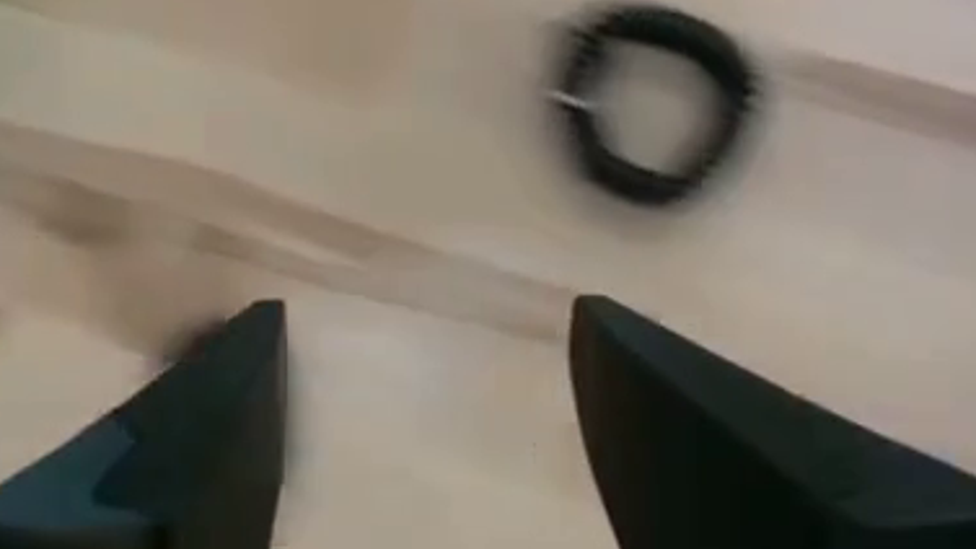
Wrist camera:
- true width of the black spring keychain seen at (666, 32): 0.049m.
